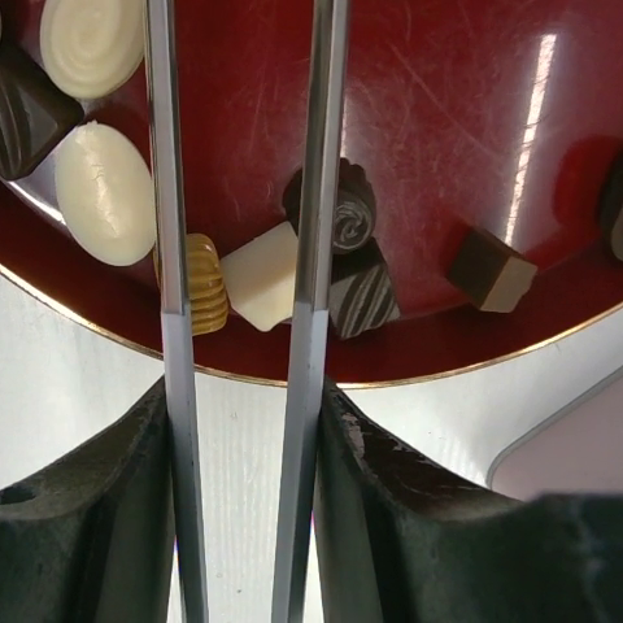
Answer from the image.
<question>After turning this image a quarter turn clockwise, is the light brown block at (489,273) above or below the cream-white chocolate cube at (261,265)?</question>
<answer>below</answer>
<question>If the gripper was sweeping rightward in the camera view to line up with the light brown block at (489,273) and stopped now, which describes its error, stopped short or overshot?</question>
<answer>stopped short</answer>
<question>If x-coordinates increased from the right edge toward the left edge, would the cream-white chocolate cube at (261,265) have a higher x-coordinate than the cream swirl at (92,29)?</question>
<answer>no</answer>
